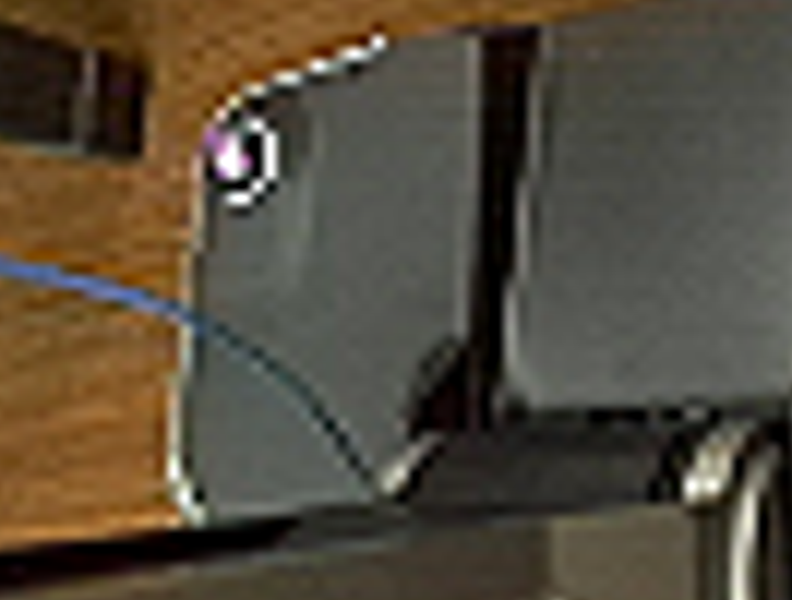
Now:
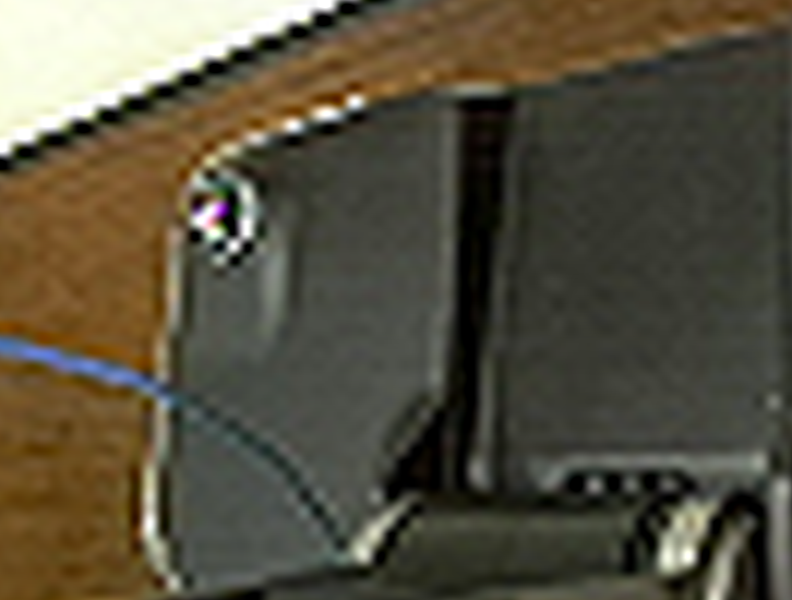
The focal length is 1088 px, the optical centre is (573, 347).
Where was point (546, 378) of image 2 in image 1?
[570, 316]
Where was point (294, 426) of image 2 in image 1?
[319, 366]
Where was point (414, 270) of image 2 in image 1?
[437, 209]
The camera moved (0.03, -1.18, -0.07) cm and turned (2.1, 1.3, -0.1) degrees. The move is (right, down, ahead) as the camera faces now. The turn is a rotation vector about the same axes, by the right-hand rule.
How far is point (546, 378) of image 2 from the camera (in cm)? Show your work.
In image 1: (570, 316)
Lens distortion: small
Without the rotation = (570, 316) rotated by (-2.1, -1.3, 0.1) degrees = (545, 356)
Disparity in y = 356 - 378 = -22 px
Pixels from centre = 356 - 347 = 9 px
Depth = (focal length × move down - pixels from centre × move ahead) / disparity = (1088 × (-1.18) - 9 × (-0.07)) / (-22) = (-1283.84 - (-0.63)) / (-22) = -1283.21 / (-22) = 58.3 cm
